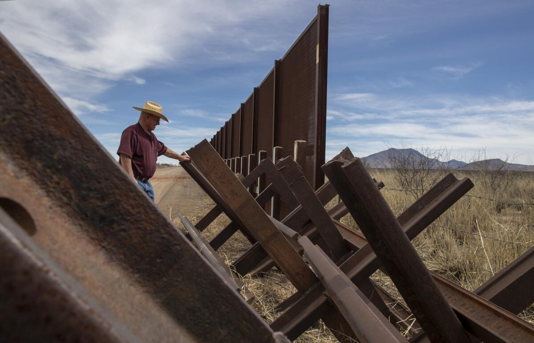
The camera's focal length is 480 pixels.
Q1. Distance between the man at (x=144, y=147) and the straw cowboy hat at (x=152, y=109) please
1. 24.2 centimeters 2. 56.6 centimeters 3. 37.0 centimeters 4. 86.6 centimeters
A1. 3. 37.0 centimeters

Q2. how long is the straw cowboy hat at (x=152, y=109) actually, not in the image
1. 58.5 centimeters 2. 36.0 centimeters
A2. 2. 36.0 centimeters

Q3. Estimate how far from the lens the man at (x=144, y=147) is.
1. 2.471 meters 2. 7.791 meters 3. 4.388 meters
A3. 3. 4.388 meters

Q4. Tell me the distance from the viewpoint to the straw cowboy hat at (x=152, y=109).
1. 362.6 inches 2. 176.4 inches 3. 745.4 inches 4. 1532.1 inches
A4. 2. 176.4 inches

